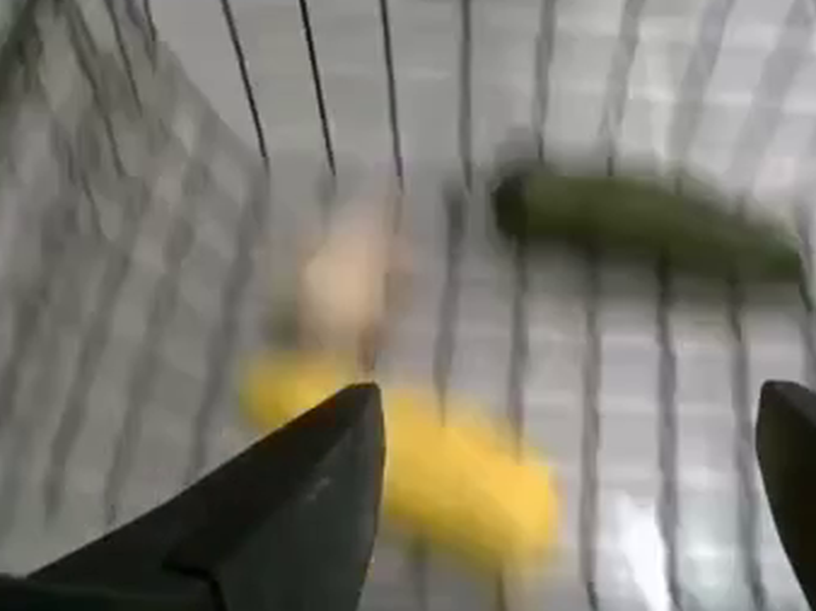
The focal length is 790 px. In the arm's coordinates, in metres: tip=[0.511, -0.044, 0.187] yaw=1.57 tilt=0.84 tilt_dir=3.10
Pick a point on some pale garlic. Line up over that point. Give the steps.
Pale garlic: pixel (341, 283)
Where the gripper would land: (510, 588)
Gap right in the image ≈ -0.068 m
Gap up in the image ≈ 0.116 m
Image right, in the arm's axes = (cos(yaw), sin(yaw)) = (cos(1.57), sin(1.57)) = (0.001, 1.000)
Image up, in the arm's axes = (-sin(yaw), cos(yaw)) = (-1.000, 0.001)
Move = gap right × image right + gap up × image up = -0.068 × (0.001, 1.000) + 0.116 × (-1.000, 0.001) = (-0.116, -0.068) m
Goal = tip + move = (0.511, -0.044) + (-0.116, -0.068) = (0.395, -0.112) m
Distance to move = √((-0.116)² + (-0.068)²) = 0.134 m
Lined up before moving (within 0.02 m)? 0.134 ≥ 0.02, so no
